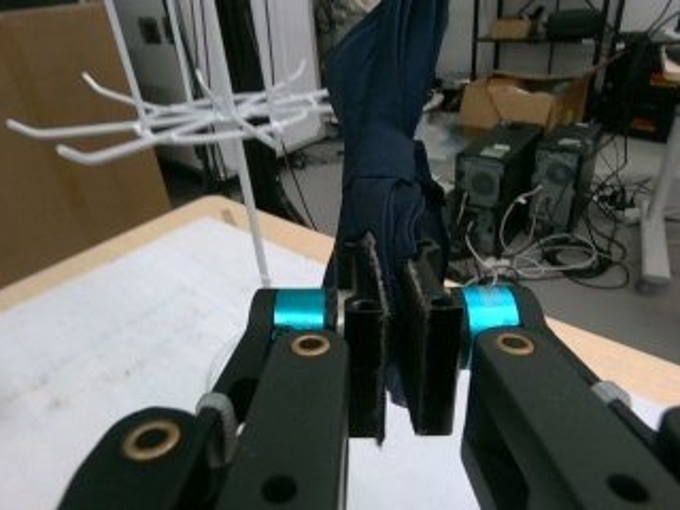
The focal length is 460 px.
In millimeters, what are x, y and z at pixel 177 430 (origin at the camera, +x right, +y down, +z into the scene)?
(-19, 21, 55)

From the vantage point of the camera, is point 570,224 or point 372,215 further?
point 570,224

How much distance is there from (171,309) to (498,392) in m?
0.433

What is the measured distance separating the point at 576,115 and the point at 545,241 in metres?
1.231

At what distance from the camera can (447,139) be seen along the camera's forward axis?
277.0 centimetres

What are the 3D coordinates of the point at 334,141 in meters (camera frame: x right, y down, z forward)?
(-0.035, -0.745, 3.029)

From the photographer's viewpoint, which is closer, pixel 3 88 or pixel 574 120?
pixel 3 88

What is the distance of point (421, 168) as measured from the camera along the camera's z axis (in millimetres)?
127

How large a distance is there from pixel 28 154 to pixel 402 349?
1.982 metres

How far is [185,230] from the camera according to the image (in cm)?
59.6

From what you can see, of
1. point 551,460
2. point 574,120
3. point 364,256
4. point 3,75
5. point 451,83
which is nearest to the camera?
point 551,460

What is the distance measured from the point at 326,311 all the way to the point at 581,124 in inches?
77.27

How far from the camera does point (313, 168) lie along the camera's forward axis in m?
2.658

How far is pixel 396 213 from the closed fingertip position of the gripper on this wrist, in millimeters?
17

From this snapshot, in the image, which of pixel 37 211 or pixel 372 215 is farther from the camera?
pixel 37 211

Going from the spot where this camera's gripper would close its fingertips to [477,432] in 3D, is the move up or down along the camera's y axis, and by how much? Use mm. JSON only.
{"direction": "down", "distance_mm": 23}

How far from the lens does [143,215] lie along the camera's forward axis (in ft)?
6.811

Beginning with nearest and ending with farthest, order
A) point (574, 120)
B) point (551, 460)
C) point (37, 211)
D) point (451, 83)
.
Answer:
point (551, 460)
point (37, 211)
point (574, 120)
point (451, 83)

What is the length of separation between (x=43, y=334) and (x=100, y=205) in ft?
5.466

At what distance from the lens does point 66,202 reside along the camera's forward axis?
5.955 feet

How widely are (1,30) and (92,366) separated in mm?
1665

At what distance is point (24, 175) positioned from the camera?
1677 mm

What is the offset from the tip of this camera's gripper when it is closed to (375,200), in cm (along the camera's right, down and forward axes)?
(0.1, -2.0, 0.1)

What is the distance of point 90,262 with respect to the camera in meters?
0.575

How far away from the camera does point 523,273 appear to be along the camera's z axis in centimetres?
155.7

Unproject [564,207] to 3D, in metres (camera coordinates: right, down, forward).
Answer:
(0.779, -0.166, 1.608)

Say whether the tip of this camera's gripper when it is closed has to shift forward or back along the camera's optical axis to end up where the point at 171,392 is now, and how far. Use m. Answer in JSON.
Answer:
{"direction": "forward", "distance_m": 0.248}
